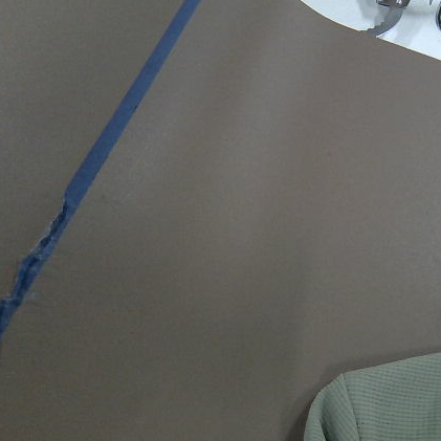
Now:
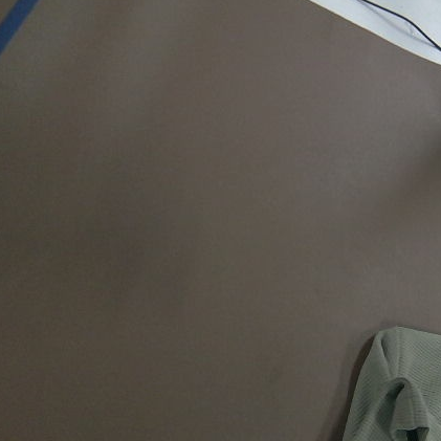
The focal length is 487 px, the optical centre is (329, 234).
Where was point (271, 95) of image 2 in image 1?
[403, 176]
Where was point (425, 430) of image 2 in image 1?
out of view
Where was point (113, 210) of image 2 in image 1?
[228, 339]
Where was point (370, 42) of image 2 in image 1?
out of view
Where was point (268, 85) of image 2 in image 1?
[398, 163]
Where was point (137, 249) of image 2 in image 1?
[257, 390]
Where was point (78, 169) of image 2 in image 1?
[186, 290]
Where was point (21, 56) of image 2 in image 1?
[125, 161]
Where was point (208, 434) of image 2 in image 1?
out of view
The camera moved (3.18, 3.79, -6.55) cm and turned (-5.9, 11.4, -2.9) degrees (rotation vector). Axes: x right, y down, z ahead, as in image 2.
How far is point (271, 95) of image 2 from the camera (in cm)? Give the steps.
In image 1: (403, 176)
Lens distortion: small
Corrected for the turn = (403, 176) rotated by (5.9, -11.4, 2.9) degrees = (310, 127)
Disparity in x = 310 - 271 = 39 px
Pixels from centre = 310 - 329 = -19 px
Depth = (focal length * move right - pixels from centre * move ahead) / disparity = (487 * 3.18 - (-19) * (-6.55)) / 39 = (1548.66 - 124.45) / 39 = 1424.21 / 39 = 36.5 cm
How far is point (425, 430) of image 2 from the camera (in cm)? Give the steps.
In image 1: out of view, so can't triangulate
Depth: about 32.5 cm
